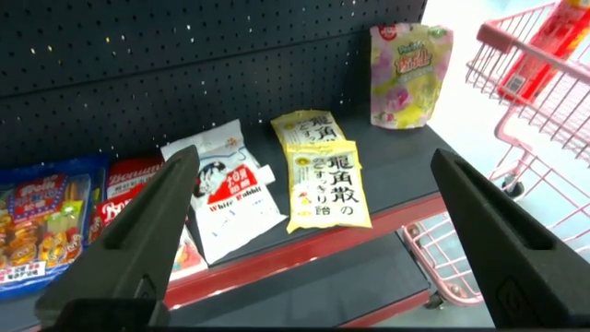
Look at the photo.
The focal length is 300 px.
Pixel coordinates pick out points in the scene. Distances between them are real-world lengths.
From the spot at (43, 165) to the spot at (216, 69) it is 0.35 meters.
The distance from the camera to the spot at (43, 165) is 0.53 meters.
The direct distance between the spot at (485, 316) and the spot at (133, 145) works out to 1.06 meters.
